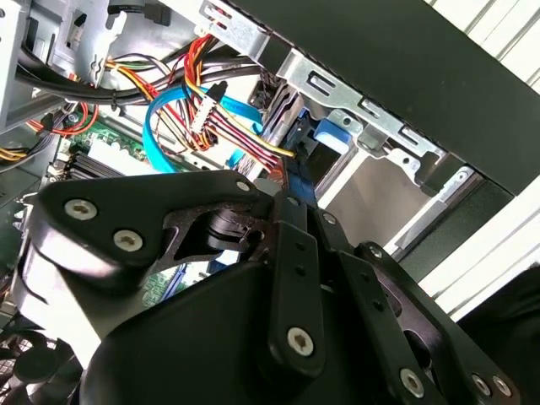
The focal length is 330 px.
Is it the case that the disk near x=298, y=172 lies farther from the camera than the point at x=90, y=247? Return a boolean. true
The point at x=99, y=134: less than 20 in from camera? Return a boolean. true
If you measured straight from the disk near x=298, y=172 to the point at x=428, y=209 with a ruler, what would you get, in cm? around 6.9 cm
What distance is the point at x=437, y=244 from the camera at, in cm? around 16.6 cm
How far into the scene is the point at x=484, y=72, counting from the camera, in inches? around 5.0 in
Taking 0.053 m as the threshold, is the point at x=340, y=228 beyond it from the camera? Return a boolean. true
